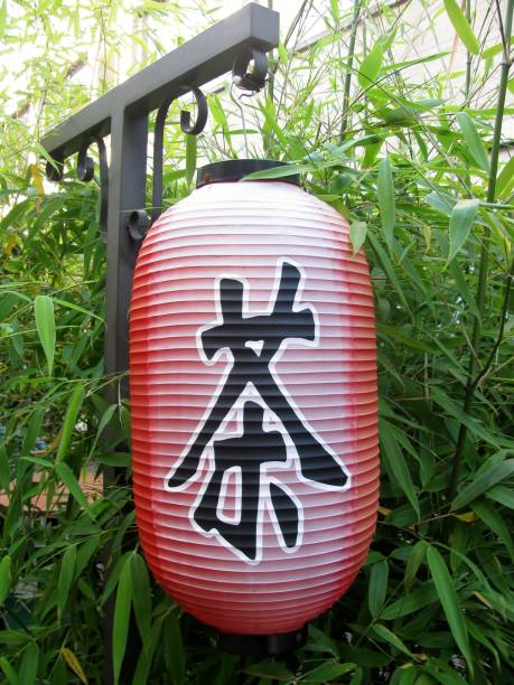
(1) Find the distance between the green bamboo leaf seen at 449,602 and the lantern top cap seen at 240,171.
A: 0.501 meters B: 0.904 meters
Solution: A: 0.501 meters
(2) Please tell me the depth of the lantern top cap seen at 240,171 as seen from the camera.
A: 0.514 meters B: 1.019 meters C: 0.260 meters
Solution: B: 1.019 meters
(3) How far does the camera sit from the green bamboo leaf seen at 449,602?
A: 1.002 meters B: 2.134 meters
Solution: A: 1.002 meters
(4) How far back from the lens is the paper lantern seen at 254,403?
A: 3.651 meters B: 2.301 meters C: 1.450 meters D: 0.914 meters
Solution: D: 0.914 meters
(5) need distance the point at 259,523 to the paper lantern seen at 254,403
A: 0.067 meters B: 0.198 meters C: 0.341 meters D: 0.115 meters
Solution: D: 0.115 meters
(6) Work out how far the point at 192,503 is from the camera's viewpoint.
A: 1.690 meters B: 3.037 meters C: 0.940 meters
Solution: C: 0.940 meters
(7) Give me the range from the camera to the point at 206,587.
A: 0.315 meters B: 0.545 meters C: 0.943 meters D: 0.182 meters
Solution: C: 0.943 meters
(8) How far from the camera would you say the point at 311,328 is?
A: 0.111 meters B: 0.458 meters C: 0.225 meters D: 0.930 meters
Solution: D: 0.930 meters
